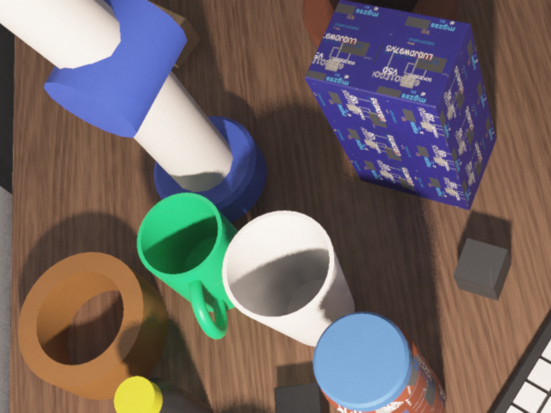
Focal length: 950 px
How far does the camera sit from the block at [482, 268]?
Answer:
The block at [482, 268] has a depth from the camera of 67.3 cm.
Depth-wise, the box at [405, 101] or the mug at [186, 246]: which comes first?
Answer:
Depth-wise, of the box at [405, 101] and the mug at [186, 246], the nearer is the box.
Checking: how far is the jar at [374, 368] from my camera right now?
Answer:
The estimated depth of the jar at [374, 368] from the camera is 56.0 cm.
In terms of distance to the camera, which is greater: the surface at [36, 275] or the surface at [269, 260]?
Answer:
Ranking the surface at [36, 275] and the surface at [269, 260] by depth, the farther comes out as the surface at [36, 275].
